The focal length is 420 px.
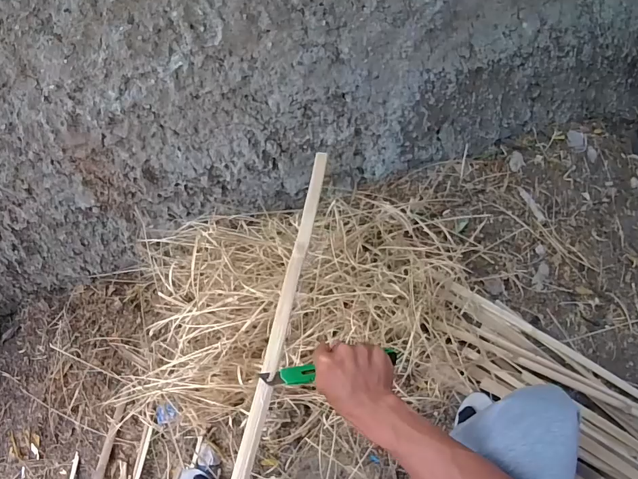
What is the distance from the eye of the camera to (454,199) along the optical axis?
1.088 metres

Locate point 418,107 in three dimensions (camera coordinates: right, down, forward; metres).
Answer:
(0.263, -0.337, 1.018)

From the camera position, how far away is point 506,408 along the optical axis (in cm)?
40.5

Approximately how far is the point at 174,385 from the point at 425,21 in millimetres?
973

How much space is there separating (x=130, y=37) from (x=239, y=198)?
19.60 inches

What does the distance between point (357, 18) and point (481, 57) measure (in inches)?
14.32

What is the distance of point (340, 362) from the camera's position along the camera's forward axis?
1.462 feet

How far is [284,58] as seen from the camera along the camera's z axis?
82.2 cm

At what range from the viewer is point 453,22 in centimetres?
86.6

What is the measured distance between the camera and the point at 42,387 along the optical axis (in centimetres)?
90.2

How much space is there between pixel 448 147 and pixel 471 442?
0.893 meters

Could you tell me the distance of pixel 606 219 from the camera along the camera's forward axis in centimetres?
106.3

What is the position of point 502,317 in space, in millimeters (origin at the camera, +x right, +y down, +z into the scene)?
(434, 169, 901)

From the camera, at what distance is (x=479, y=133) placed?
1.145 m

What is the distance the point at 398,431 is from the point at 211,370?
1.631ft

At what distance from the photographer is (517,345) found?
83.1cm

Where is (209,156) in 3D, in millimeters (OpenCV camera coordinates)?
(-248, -196, 938)
